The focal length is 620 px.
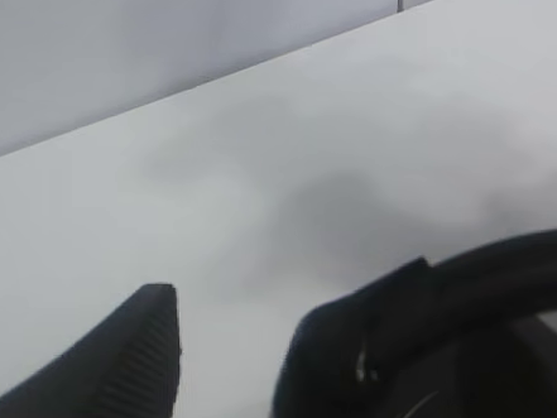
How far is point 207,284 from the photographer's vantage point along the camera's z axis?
30.4 cm

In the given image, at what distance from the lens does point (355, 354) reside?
0.311 ft

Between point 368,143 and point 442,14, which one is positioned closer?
point 368,143

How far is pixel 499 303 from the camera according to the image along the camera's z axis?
0.295ft

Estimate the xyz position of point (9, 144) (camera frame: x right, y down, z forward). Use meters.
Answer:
(-0.170, -0.041, 0.406)

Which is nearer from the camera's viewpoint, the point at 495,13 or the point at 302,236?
the point at 302,236

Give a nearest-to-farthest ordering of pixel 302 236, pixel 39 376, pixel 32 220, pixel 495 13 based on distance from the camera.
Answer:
pixel 39 376 < pixel 302 236 < pixel 32 220 < pixel 495 13

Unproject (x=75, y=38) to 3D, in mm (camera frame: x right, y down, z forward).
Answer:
(-125, -105, 387)

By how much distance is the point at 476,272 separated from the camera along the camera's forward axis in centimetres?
9.2

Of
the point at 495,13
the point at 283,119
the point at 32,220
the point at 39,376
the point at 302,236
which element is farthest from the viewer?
the point at 495,13

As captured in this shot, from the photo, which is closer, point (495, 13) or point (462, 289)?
point (462, 289)

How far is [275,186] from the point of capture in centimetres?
35.3

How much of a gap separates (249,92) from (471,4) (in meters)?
0.215

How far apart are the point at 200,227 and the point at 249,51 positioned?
0.185 metres

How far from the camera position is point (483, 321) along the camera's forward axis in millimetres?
92

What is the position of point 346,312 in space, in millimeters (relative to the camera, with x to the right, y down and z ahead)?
(11, 16, 100)

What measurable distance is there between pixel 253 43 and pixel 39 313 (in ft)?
0.831

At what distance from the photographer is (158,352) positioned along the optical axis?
0.108m

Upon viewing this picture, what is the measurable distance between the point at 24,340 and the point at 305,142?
186 mm

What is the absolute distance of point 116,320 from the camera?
10.2cm

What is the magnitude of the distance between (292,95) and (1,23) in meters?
0.181

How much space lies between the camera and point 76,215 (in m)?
0.353

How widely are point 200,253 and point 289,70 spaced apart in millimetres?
187
